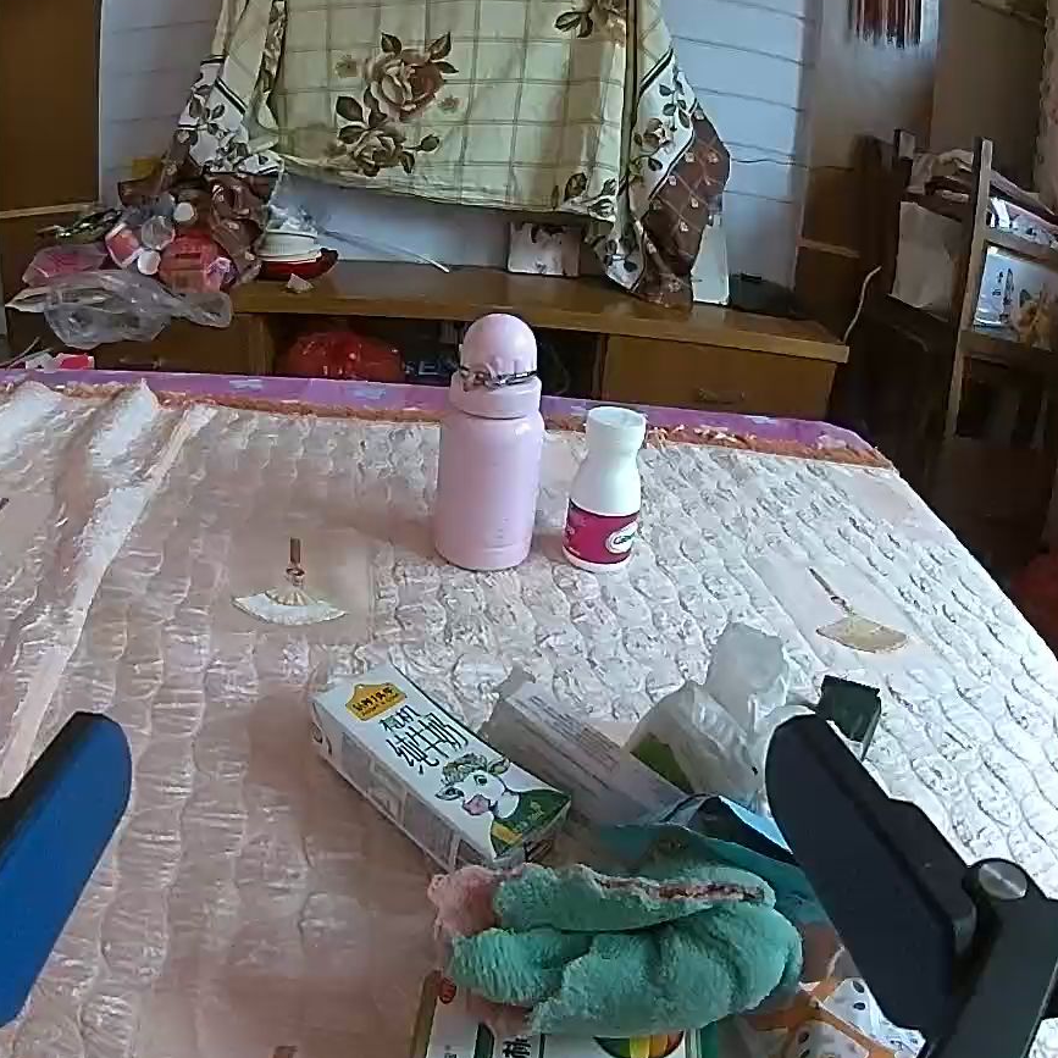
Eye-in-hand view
The distance from the white bottle near (603, 502) to the pink bottle near (494, 431) is 0.092 m.
The overall length of the pink bottle near (494, 431) works out to 0.172 m.
The physical width of the pink bottle near (494, 431) comes out to 0.066 m.
